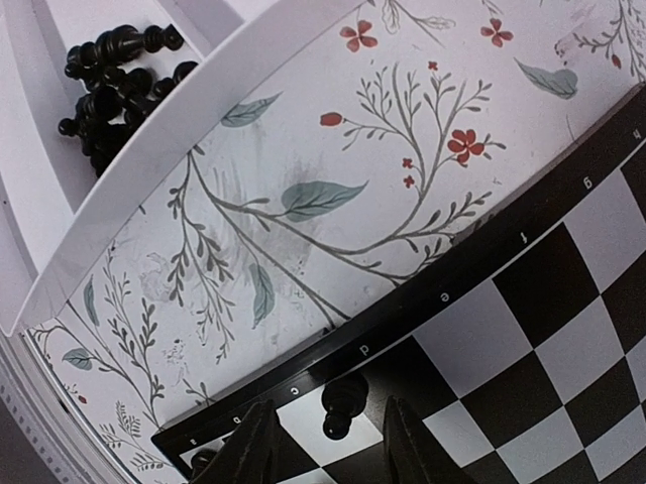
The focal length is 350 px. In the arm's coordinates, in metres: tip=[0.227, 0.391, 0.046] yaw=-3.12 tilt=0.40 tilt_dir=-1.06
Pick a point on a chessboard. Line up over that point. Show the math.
Chessboard: pixel (512, 345)
Spot straight below the gripper: (336, 396)
Offset right in the image ≈ 0.059 m
Offset up in the image ≈ 0.015 m
Image right, in the arm's axes = (cos(yaw), sin(yaw)) = (cos(-3.12), sin(-3.12)) = (-1.000, -0.022)
Image up, in the arm's axes = (-sin(yaw), cos(yaw)) = (0.022, -1.000)
Move = offset right × image right + offset up × image up = 0.059 × (-1.000, -0.022) + 0.015 × (0.022, -1.000) = (-0.059, -0.016) m
Target = tip + move = (0.227, 0.391) + (-0.059, -0.016) = (0.168, 0.375) m
Length of the move = √((-0.059)² + (-0.016)²) = 0.061 m
Lined up before moving (within 0.02 m)? 0.061 ≥ 0.02, so no
